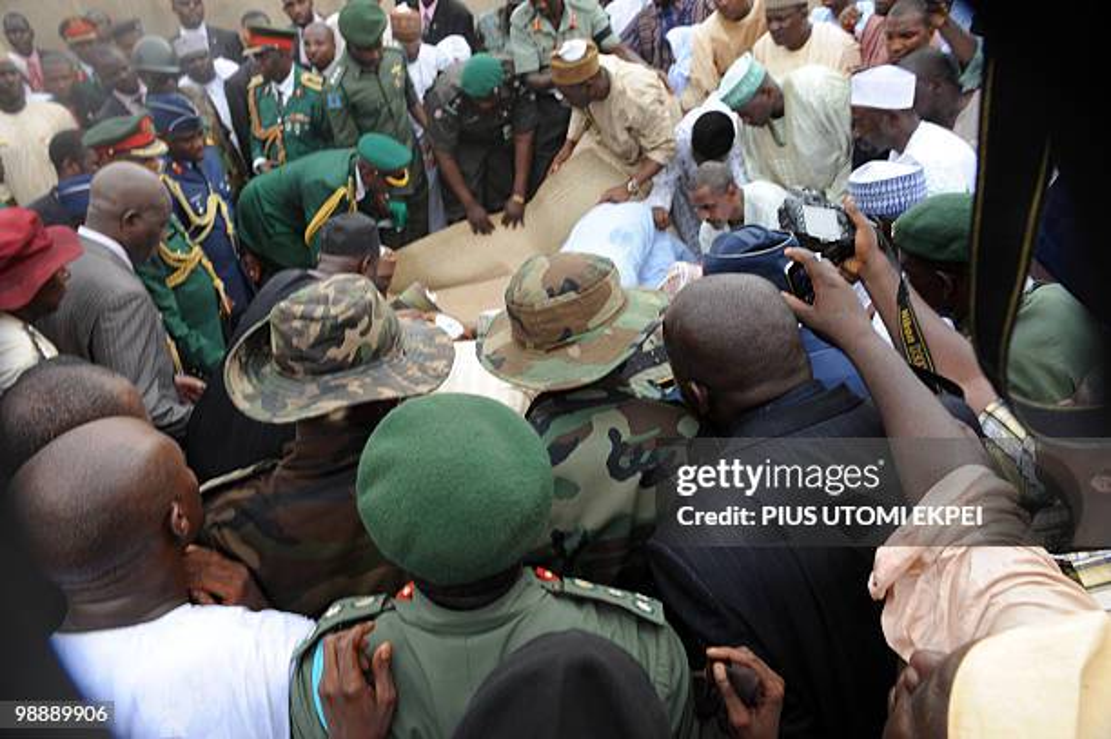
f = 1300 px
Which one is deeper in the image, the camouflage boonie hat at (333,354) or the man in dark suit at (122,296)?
The man in dark suit is more distant.
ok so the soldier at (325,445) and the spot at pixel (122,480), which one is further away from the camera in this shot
The more distant is the soldier at (325,445).
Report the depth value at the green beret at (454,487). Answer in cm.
The camera is 159 centimetres from the green beret at (454,487).
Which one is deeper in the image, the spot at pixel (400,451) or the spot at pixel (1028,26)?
I think the spot at pixel (400,451).
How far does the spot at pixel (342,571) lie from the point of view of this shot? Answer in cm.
Around 205 centimetres.
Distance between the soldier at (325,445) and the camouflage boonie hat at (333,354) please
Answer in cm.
16 centimetres
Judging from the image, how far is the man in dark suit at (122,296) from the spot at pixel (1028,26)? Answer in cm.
About 207 centimetres.
